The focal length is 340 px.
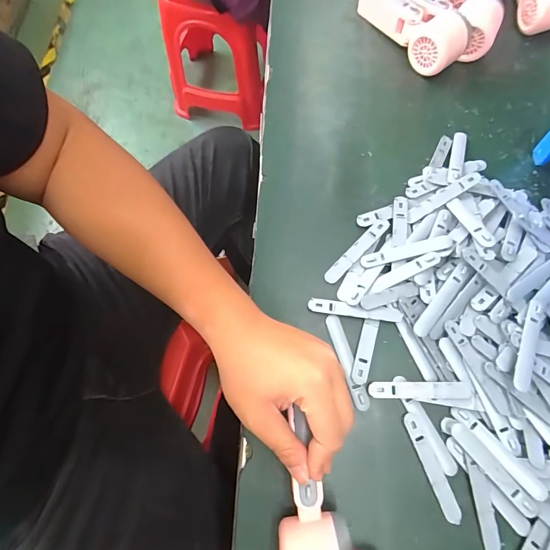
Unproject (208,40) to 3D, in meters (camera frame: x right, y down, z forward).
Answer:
(-0.282, -1.006, 1.481)

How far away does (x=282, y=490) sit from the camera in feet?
0.990

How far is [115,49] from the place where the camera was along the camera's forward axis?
1.625 metres

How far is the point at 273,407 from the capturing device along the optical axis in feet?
0.853

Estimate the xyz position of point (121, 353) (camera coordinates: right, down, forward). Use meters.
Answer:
(-0.193, 0.099, 0.432)

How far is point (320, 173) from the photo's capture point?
0.415 meters

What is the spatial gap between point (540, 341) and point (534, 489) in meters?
0.129

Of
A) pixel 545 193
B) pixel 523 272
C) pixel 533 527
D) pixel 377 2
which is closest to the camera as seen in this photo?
pixel 533 527

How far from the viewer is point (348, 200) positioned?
15.58 inches

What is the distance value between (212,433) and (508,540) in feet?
2.049

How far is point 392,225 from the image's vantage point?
378 millimetres

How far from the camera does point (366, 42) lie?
486mm

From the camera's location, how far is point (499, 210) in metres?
0.374

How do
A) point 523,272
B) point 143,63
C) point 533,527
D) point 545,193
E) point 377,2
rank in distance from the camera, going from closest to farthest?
point 533,527, point 523,272, point 545,193, point 377,2, point 143,63

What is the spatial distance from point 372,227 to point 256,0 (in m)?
0.803

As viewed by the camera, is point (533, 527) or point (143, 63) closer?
point (533, 527)

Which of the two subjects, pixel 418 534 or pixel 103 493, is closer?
pixel 418 534

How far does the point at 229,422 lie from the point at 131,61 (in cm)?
164.7

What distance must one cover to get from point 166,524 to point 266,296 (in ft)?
1.034

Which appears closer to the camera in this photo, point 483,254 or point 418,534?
point 418,534

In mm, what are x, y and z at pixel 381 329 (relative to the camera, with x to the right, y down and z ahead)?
(110, 56, 347)

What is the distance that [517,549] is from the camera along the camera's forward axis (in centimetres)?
28.7

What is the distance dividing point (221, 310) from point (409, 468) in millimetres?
228
